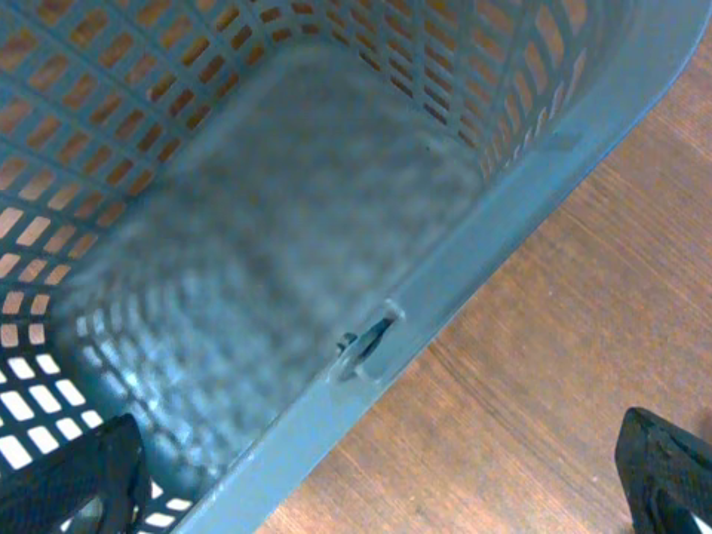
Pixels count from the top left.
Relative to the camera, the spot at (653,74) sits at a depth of 0.132 meters.
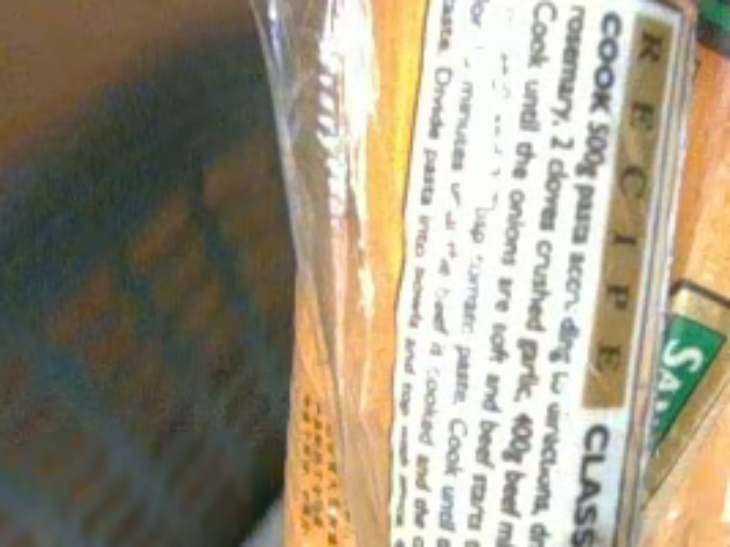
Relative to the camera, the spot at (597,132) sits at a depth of 0.060 meters.
